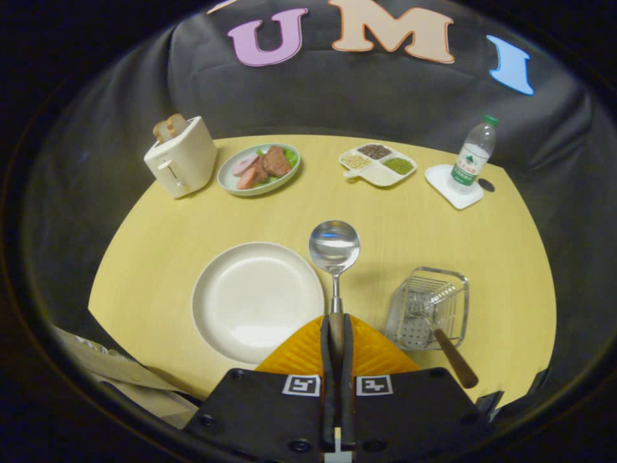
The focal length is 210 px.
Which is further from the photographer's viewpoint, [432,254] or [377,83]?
[377,83]

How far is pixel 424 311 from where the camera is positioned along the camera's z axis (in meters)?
0.267

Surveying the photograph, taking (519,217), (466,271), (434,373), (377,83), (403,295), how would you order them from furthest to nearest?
(377,83) → (519,217) → (466,271) → (403,295) → (434,373)

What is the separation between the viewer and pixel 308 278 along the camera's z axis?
308 millimetres

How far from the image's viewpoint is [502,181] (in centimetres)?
42.1

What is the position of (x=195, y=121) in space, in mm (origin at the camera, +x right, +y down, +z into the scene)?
(-323, -340, 438)

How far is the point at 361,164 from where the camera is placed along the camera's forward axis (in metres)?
0.483

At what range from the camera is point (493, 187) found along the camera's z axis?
0.407m

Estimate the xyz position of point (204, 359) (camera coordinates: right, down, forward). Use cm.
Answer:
(-18.6, 23.5, 25.5)

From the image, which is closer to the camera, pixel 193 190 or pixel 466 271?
pixel 466 271

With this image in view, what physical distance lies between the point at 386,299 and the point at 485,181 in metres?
0.495

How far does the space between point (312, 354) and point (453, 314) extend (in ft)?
0.932

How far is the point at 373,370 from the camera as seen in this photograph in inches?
2.82

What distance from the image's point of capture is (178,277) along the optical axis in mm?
356

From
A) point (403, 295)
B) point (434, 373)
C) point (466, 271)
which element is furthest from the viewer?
point (466, 271)

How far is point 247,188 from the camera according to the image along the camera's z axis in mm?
457

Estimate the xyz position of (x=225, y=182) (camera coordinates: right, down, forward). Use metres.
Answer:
(-0.217, -0.145, 0.506)

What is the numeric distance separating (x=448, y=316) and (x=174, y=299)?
48.1cm

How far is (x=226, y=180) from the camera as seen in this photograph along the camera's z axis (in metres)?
0.511

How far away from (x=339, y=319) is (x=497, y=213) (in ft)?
1.659

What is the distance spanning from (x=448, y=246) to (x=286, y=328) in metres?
0.331

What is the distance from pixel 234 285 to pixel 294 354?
263 mm
